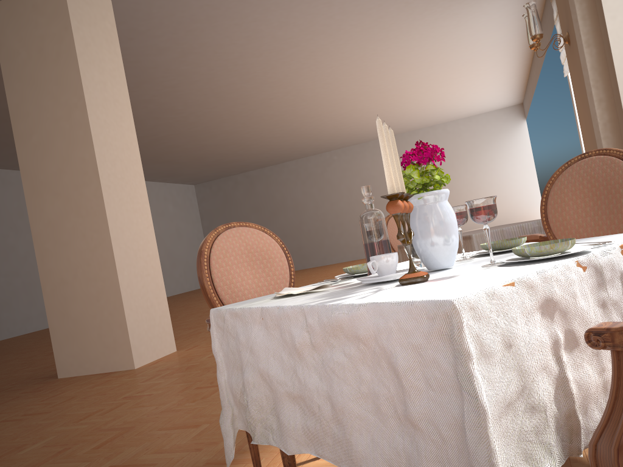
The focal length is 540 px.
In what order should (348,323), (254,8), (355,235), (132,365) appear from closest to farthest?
(348,323) → (132,365) → (254,8) → (355,235)

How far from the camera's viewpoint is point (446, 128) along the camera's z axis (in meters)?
18.0

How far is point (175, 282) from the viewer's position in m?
18.9

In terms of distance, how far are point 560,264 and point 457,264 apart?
37 centimetres

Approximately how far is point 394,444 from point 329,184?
61.3 feet

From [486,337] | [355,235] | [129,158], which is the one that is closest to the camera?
[486,337]

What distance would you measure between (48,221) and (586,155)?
4672 millimetres

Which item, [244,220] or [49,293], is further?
[244,220]

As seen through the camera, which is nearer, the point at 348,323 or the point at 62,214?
the point at 348,323

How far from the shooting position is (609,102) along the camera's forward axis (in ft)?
12.1

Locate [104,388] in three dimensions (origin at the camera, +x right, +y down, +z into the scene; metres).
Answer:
(-1.59, 1.15, 4.16)

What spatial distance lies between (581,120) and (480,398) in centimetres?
406

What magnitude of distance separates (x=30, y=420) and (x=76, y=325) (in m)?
1.54

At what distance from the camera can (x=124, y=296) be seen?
4.86 meters

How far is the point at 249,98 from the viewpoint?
1105 cm

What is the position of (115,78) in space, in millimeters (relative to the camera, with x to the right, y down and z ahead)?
(-1926, -1590, 5313)

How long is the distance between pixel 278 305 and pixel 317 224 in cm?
1853

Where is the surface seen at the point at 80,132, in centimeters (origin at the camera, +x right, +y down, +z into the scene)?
(-209, -98, 488)

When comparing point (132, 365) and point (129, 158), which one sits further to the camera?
point (129, 158)

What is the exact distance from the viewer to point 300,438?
3.60 ft

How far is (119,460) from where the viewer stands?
2.42m

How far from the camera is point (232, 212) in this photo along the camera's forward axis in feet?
68.0

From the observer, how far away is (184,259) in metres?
19.7
